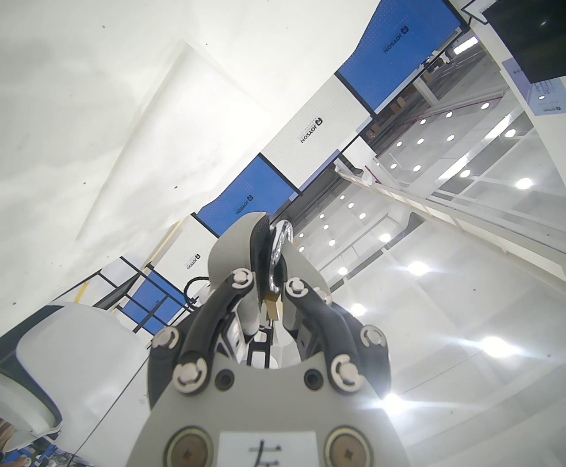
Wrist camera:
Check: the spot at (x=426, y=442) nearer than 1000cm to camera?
Yes.

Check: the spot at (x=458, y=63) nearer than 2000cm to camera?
Yes.

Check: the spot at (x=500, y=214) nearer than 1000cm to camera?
Yes.

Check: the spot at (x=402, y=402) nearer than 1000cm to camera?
Yes.

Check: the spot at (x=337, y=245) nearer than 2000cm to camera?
Yes.

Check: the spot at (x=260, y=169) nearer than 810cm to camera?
Yes.

